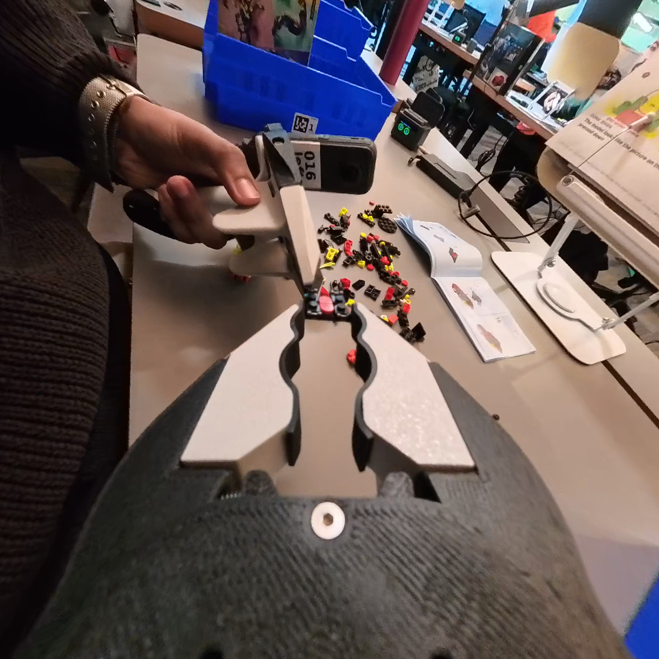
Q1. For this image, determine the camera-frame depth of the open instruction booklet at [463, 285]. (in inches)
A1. 15.6 in.

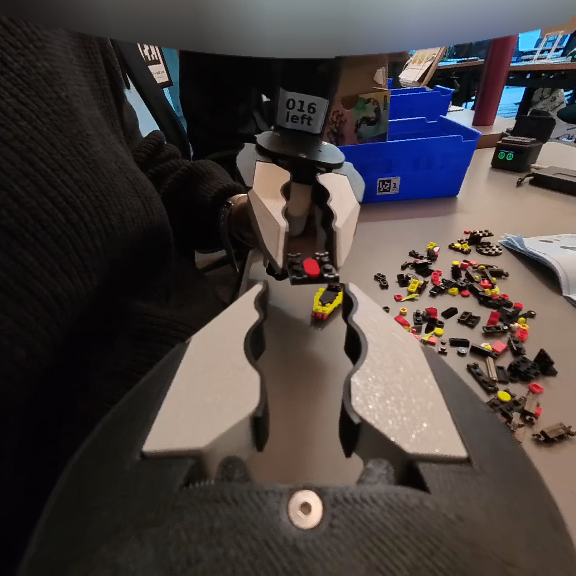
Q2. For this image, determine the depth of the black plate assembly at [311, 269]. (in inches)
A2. 5.9 in.

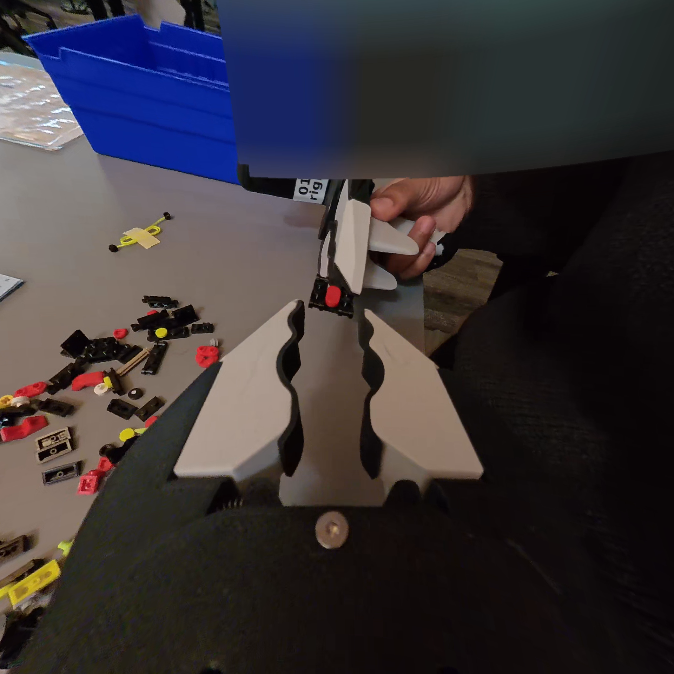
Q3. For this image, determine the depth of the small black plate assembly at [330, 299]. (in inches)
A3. 6.0 in.

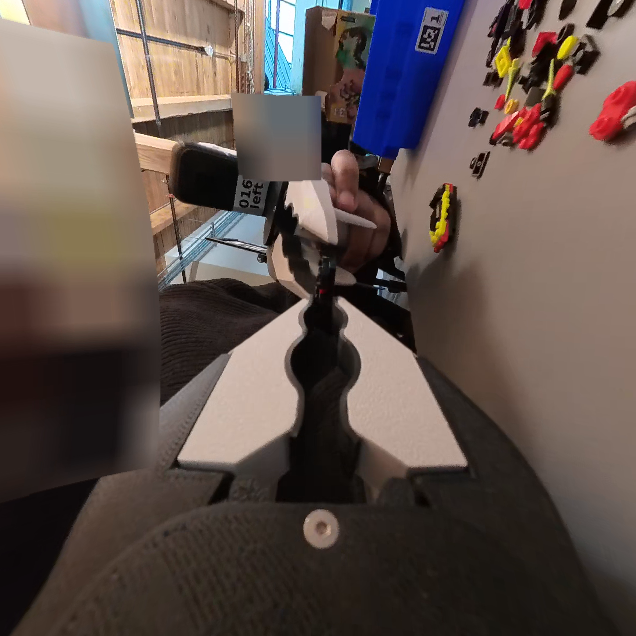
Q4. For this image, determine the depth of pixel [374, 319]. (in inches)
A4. 13.2 in.

